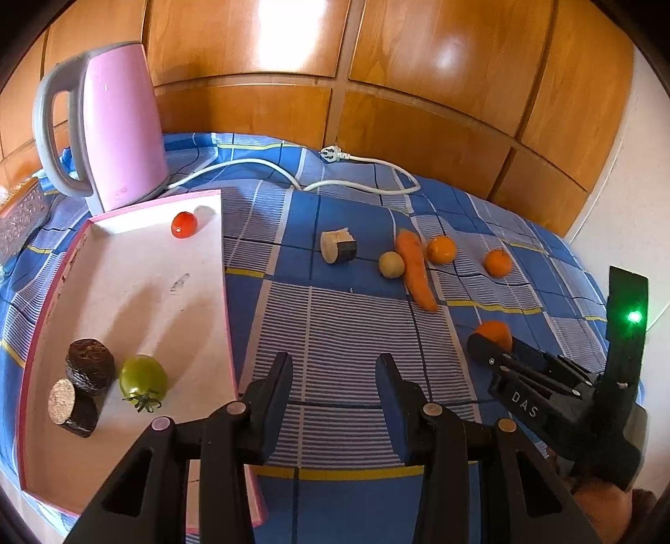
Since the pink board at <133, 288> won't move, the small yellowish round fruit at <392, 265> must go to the left in the image to meet it.
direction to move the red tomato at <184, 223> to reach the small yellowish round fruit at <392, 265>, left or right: right
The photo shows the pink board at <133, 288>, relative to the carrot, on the left.
